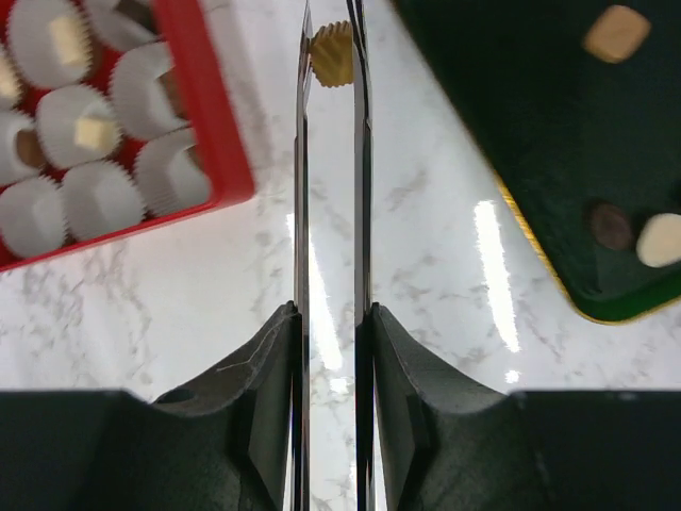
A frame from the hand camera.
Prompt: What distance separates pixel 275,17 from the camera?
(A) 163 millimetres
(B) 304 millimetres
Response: (B) 304 millimetres

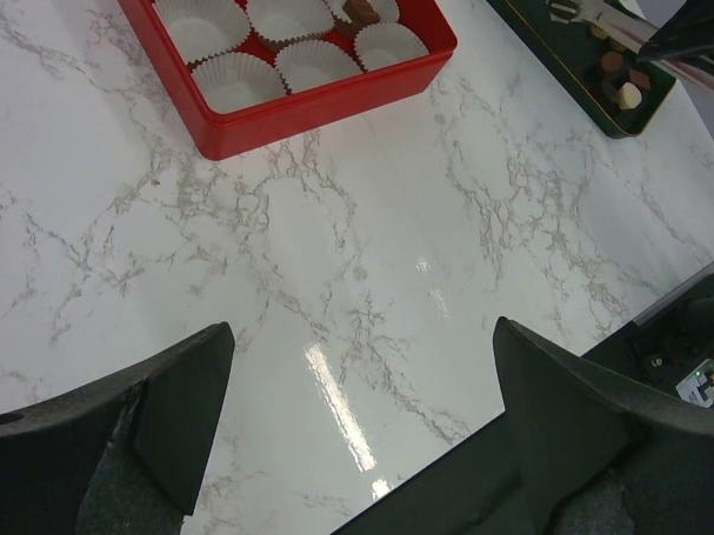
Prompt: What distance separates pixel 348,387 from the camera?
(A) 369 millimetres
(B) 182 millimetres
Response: (A) 369 millimetres

